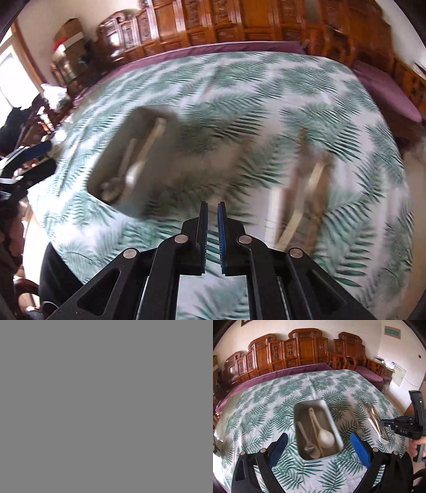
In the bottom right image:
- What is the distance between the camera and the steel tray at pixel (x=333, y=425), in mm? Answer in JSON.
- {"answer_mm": 261}
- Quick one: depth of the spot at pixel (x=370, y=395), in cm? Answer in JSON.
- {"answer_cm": 44.4}
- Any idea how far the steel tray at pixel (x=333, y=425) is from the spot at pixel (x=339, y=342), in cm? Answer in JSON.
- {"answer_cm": 142.9}
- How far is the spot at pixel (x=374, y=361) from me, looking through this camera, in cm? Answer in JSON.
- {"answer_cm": 101.9}
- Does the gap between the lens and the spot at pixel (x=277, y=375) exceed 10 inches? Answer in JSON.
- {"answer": true}
